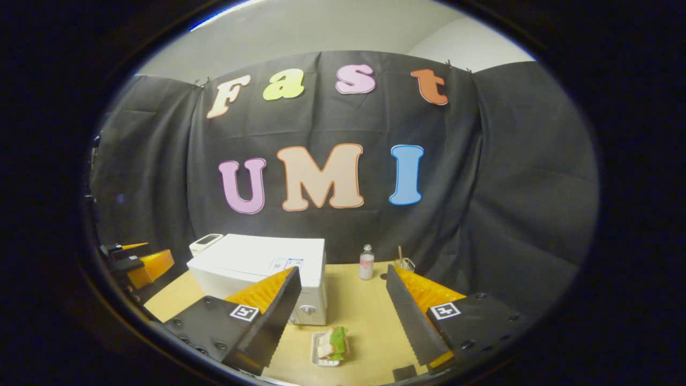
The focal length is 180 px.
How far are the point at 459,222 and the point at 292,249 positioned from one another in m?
0.822

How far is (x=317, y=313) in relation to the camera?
357 millimetres

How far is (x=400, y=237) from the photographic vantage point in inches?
30.48

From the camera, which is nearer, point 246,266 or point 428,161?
point 246,266

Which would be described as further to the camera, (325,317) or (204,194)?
(204,194)

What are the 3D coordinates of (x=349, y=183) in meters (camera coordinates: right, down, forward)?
(0.023, -0.070, 0.712)

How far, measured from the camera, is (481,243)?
2.044 feet

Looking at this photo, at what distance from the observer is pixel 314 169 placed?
695 millimetres

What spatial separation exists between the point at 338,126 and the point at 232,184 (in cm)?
60.4

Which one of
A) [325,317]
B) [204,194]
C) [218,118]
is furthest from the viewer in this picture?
[204,194]

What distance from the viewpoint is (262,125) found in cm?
66.5

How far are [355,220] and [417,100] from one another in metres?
0.707

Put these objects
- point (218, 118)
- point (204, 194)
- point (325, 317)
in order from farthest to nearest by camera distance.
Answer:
point (204, 194), point (218, 118), point (325, 317)

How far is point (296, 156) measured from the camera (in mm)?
682

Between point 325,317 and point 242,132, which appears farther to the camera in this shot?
point 242,132

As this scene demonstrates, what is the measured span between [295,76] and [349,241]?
0.957m

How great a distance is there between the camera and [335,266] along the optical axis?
0.786m

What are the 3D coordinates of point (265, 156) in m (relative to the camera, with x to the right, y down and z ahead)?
(-0.352, -0.210, 0.694)

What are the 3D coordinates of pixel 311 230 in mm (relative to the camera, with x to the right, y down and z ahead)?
(-148, 172, 768)

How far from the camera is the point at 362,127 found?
2.163ft

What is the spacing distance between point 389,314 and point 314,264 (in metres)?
0.347

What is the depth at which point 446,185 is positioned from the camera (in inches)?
27.43

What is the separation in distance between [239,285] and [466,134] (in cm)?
113.4
